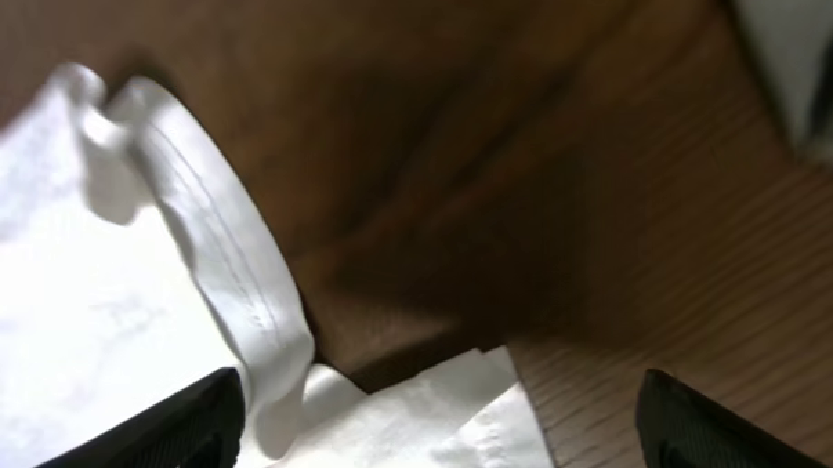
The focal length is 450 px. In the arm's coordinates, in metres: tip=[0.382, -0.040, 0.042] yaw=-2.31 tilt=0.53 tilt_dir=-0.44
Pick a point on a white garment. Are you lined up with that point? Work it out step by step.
White garment: at (133, 229)
Going straight down, the gripper lands at: (465, 361)
Offset right in the picture ≈ -0.125 m
Offset up in the picture ≈ 0.044 m
Picture right, in the arm's axes = (cos(yaw), sin(yaw)) = (cos(-2.31), sin(-2.31)) = (-0.674, -0.739)
Picture up, in the arm's axes = (-sin(yaw), cos(yaw)) = (0.739, -0.674)
Move = offset right * picture right + offset up * picture up = -0.125 * (-0.674, -0.739) + 0.044 * (0.739, -0.674) = (0.117, 0.063) m
Target = tip + move = (0.382, -0.040) + (0.117, 0.063) = (0.499, 0.023) m
Distance to move = sqrt(0.117^2 + 0.063^2) = 0.133 m
Lined up (within 0.02 m)? 0.133 >= 0.02, so no
